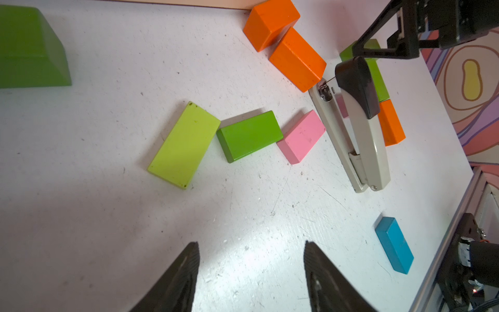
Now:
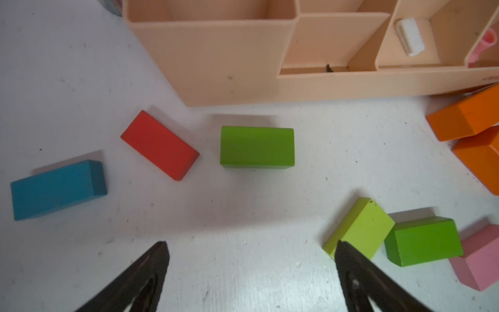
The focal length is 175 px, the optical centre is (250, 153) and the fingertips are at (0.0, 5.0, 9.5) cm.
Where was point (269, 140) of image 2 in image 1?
out of view
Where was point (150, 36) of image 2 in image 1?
out of view
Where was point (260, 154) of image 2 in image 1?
out of view
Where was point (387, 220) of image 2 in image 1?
[212, 120]
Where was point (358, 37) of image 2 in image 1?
out of view
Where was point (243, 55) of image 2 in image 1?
out of view
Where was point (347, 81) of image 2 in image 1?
out of view
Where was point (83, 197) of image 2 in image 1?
out of view
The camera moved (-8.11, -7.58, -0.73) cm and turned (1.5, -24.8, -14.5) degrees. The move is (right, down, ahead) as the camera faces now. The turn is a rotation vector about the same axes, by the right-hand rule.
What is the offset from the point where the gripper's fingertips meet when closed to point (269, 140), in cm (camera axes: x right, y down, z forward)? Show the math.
Match in image 1: out of view, so can't triangulate
Depth ≈ 14.1 cm
Right of the camera = (x − centre x) × depth / focal length = (269 − 250) × 14.1 / 175 = 1.5 cm
Down from the camera = (y − centre y) × depth / focal length = (140 − 153) × 14.1 / 175 = -1.0 cm
From the fingertips = (right, down, depth) − fingertips = (1.5, -1.0, 14.1) − (0.0, 5.0, 9.5) = (1.5, -6.0, 4.6) cm
Would closing now pinch that exact spot? no
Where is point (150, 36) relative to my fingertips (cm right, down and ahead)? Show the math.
Match in image 1: out of view, so can't triangulate
Depth ≈ 8.6 cm
Right of the camera ≈ -4.9 cm
Down from the camera ≈ -5.4 cm
From the fingertips = (right, down, depth) − fingertips = (-4.9, -5.4, 8.6) − (0.0, 5.0, 9.5) = (-4.9, -10.4, -0.9) cm
Would closing now pinch that exact spot? no
